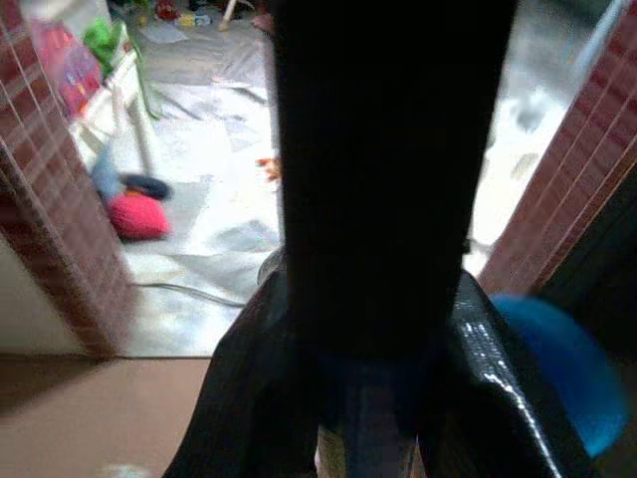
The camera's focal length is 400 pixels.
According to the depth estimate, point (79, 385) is 0.817 m from the camera.
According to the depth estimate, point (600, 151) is 0.605 m from the camera.
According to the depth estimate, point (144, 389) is 0.816 m from the camera.
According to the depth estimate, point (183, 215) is 1.137 m from the camera.
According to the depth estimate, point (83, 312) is 0.732 m from the camera.
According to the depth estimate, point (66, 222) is 0.632 m from the camera.
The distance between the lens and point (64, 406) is 0.794 m.
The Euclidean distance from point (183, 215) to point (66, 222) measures 0.506 m.
